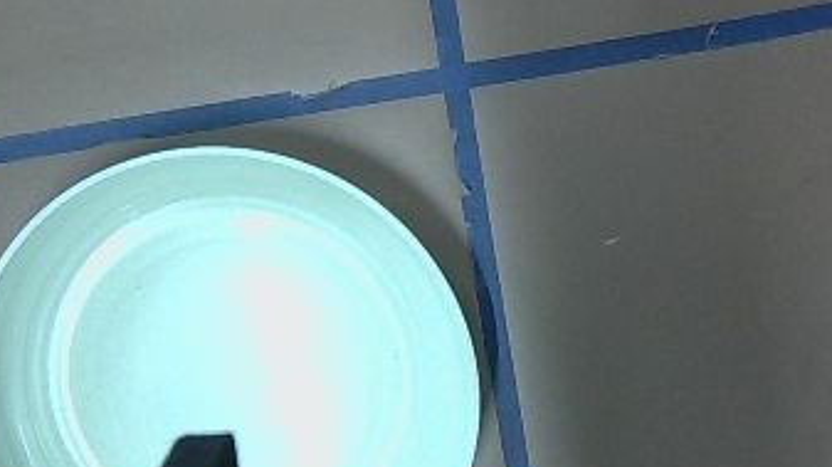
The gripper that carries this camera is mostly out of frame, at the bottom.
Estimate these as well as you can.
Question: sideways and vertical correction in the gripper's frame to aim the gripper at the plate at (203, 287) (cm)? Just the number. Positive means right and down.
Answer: (-14, 6)

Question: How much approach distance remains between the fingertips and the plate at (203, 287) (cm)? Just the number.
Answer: 29

